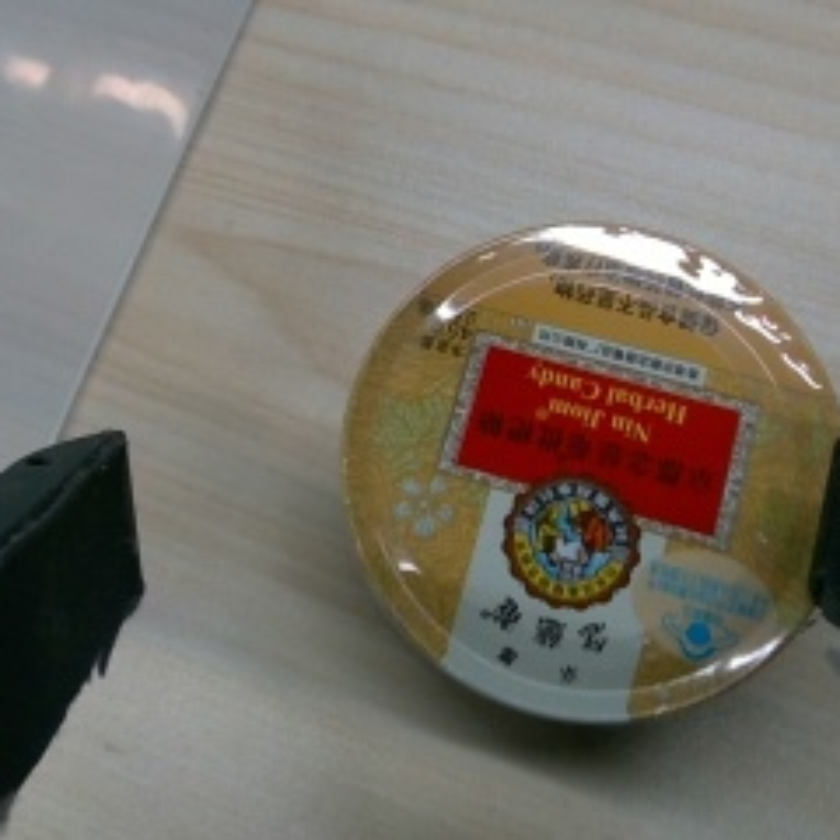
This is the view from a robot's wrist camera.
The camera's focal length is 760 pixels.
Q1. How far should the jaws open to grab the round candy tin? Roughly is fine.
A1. approximately 7 centimeters

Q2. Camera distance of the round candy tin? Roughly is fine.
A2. approximately 11 centimeters

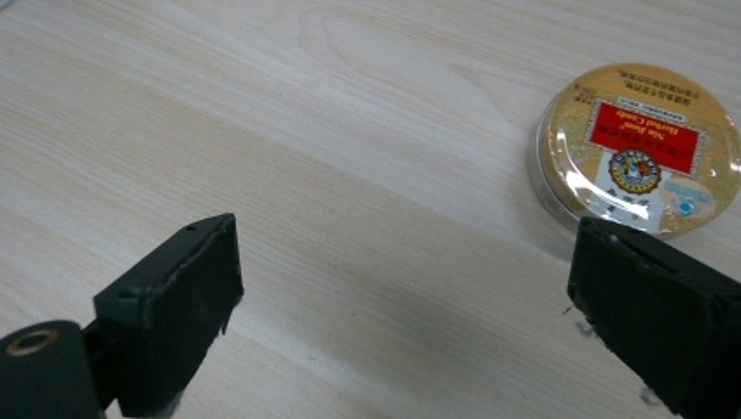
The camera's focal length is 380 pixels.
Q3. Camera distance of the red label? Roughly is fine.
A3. approximately 14 centimeters

